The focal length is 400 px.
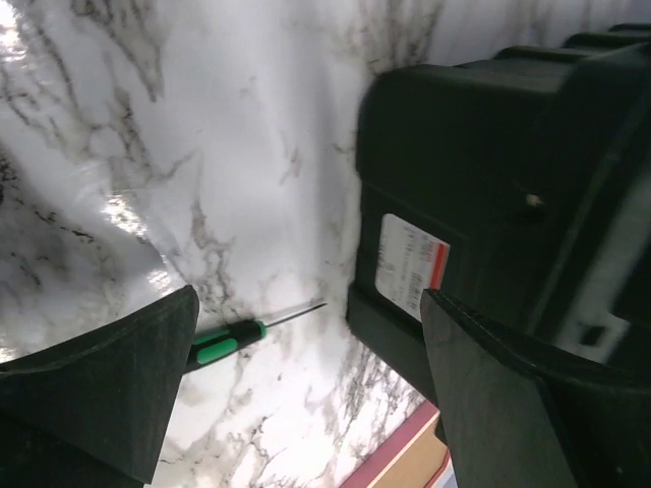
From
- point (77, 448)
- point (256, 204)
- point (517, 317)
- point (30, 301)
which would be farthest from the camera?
point (256, 204)

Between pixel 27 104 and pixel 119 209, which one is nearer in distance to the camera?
pixel 27 104

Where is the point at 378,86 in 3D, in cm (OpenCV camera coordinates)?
(2.4, -7.7, 18.9)

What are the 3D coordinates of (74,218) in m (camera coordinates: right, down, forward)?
(-0.081, -0.010, 0.125)

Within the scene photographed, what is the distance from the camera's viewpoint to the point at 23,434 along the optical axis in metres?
0.063

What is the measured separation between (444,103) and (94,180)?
0.437 feet

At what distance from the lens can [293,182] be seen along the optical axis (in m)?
0.185

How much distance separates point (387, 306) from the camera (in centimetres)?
23.5

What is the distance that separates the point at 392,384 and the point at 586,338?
0.910 ft

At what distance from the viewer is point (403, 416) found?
469mm

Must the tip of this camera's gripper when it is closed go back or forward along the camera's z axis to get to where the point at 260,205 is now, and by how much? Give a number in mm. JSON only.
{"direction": "forward", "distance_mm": 28}

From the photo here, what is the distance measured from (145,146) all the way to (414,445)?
1.732 feet

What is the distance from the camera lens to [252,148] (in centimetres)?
16.1

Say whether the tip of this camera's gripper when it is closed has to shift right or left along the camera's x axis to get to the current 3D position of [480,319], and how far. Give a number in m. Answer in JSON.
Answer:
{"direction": "right", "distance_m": 0.047}

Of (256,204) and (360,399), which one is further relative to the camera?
(360,399)

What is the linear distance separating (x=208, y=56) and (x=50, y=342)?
112mm

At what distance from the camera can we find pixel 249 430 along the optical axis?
25.1 cm

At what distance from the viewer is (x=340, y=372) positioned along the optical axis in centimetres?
30.4

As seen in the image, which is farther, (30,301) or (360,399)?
(360,399)

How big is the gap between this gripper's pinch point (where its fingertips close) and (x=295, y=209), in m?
0.059

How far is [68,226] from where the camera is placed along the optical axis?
0.125 m

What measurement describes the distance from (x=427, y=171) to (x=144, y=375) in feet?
0.437

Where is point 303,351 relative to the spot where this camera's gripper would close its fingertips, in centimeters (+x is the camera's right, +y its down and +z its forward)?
(-0.9, 4.7, 10.5)

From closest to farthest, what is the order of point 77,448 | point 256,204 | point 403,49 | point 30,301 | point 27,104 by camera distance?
point 77,448 → point 27,104 → point 30,301 → point 256,204 → point 403,49

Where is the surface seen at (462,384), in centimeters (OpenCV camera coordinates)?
(3.5, 3.6, 10.5)

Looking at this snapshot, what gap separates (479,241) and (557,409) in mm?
105

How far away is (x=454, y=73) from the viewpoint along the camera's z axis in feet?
0.581
